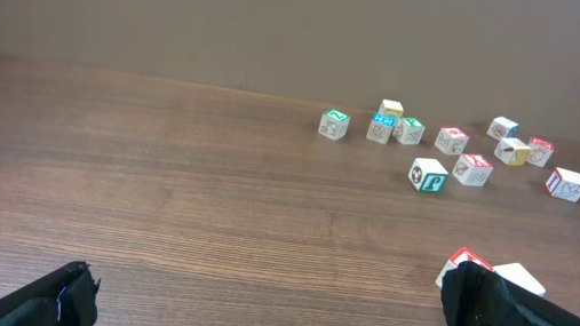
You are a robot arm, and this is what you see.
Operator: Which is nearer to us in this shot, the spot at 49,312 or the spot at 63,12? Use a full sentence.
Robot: Of the spot at 49,312 and the spot at 63,12, the lower depth value goes to the spot at 49,312.
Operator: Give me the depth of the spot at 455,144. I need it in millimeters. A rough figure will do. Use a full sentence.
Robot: From the look of it, the spot at 455,144 is 544mm from the camera.
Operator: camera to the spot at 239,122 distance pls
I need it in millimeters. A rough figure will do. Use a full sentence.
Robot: The spot at 239,122 is at a depth of 520mm.
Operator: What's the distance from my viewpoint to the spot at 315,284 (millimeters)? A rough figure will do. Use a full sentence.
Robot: The camera sees the spot at 315,284 at a depth of 313mm.
